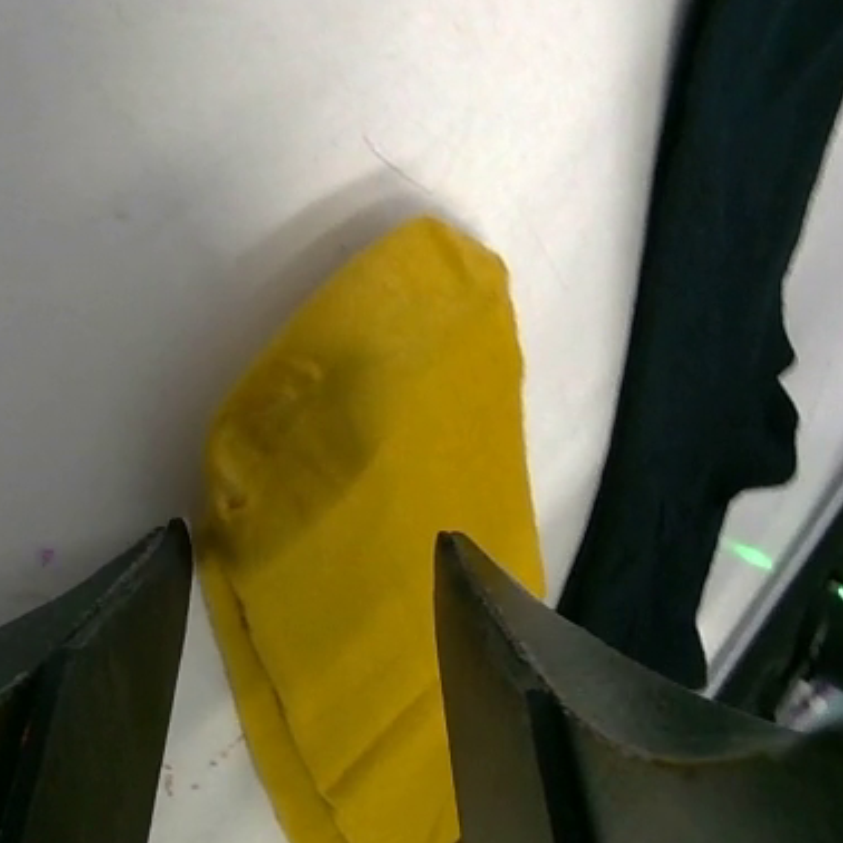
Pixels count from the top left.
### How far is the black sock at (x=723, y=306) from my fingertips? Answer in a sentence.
The black sock at (x=723, y=306) lies roughly 15.9cm from the fingertips.

